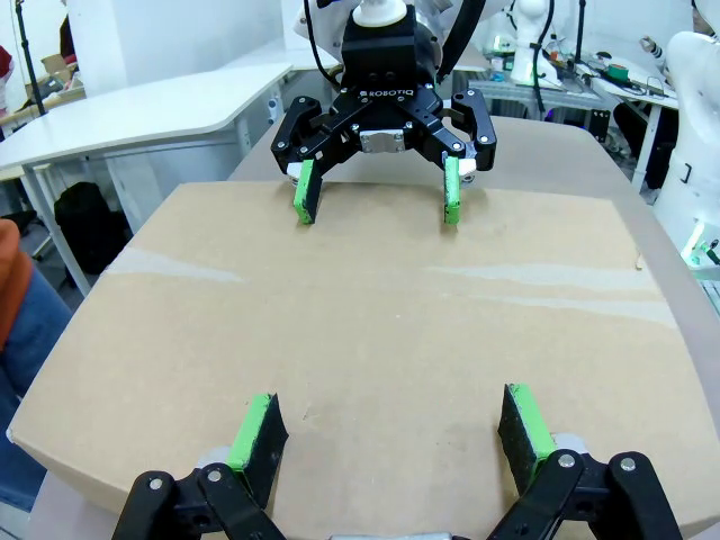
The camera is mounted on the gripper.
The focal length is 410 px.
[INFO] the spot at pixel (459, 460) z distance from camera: 13.4 centimetres
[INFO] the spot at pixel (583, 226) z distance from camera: 25.0 centimetres
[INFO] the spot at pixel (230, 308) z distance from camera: 20.6 centimetres
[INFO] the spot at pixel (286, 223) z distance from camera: 26.2 centimetres
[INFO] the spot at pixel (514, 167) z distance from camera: 53.5 centimetres
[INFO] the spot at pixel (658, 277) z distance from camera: 35.6 centimetres
